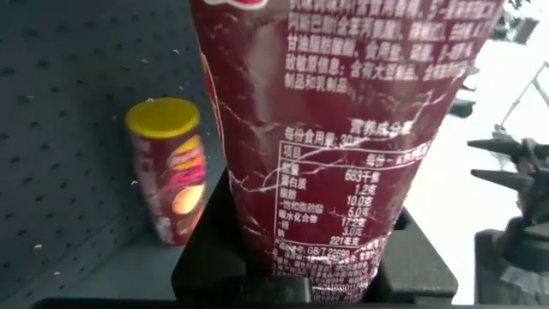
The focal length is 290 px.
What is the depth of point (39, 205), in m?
0.29
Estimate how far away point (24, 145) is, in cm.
25.7
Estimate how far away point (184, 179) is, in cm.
35.1
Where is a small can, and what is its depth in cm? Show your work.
Pixel: (163, 119)
Endpoints: (137, 176), (205, 167)
Apparent size = √((205 - 137)² + (176 - 167)²) = 69 px
True size ≈ 8.0 cm
Distance = focal length · true size / apparent size = 290 · 8.0 / 69 = 33.6 cm
